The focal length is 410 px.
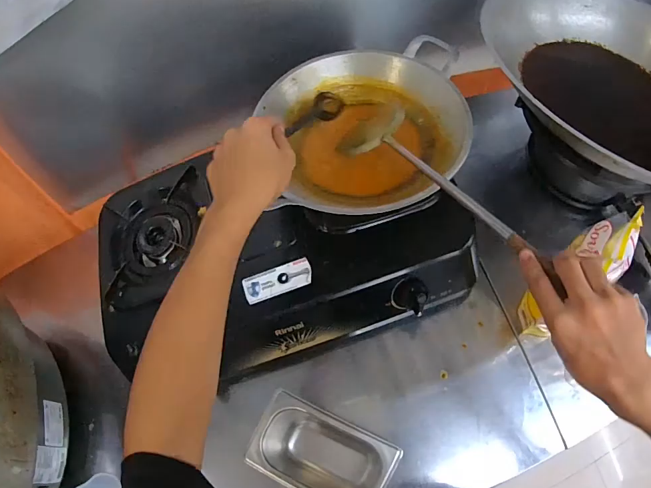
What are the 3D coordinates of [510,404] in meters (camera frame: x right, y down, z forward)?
(0.264, 0.234, 0.520)

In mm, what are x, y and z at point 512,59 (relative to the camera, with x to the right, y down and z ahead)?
(292, -310, 571)

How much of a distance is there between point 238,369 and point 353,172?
1.073 ft

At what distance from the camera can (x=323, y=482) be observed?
0.489 meters

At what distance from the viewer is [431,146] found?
0.549 m

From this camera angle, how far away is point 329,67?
598 mm

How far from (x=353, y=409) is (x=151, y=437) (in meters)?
0.348

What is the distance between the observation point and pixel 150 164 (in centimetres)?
82.8

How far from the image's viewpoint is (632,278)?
1.969 ft

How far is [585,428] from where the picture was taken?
1.589ft

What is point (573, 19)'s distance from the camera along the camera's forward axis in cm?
59.7

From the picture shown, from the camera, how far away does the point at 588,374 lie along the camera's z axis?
0.255 m

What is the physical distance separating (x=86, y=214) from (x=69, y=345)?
0.290 m

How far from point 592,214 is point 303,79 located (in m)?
0.579

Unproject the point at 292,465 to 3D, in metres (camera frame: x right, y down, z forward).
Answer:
(-0.057, 0.312, 0.526)

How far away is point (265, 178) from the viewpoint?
1.183 feet

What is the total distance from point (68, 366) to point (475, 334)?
0.763 m

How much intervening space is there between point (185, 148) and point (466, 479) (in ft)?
2.608
